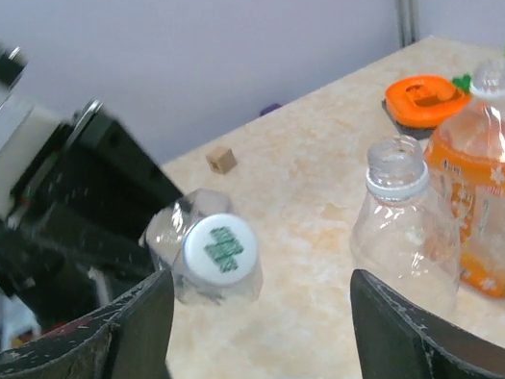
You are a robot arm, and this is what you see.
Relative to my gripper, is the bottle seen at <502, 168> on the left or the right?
Right.

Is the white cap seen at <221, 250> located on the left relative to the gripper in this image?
Yes.

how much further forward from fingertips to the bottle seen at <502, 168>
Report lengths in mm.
125 mm.

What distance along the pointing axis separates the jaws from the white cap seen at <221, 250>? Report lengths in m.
0.017 m.

